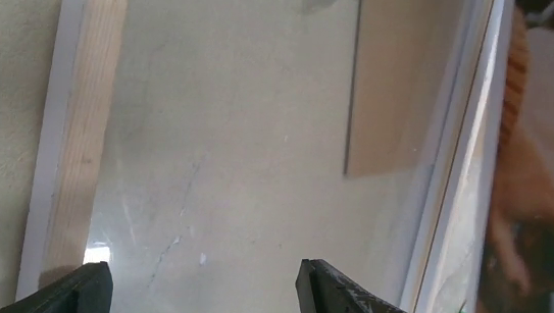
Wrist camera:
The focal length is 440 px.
how much behind the spot at [69, 52] is the spot at [345, 91]
A rough figure will do.
Answer: 13 cm
how much behind the spot at [324, 57] is the spot at [445, 22]
A rough figure will do.
Answer: 10 cm
how much behind the spot at [146, 278] is the spot at [299, 148]
A rough figure will do.
Answer: 7 cm
In this picture, how far from the camera is the spot at [6, 80]? A rough figure will do.
Answer: 14 cm
